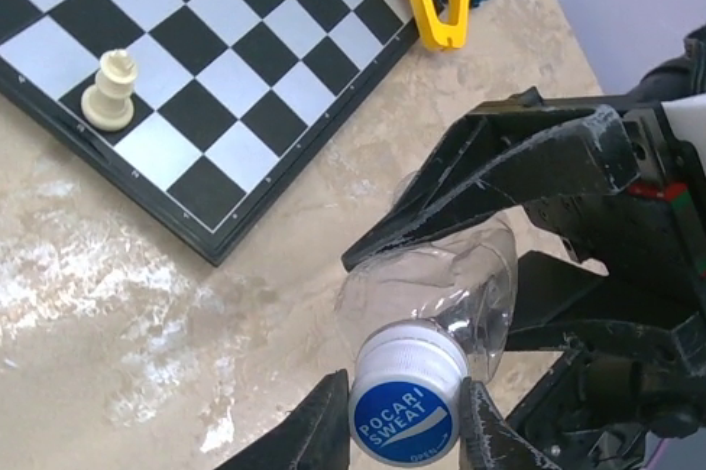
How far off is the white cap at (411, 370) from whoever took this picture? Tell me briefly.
The depth is 13.9 cm.

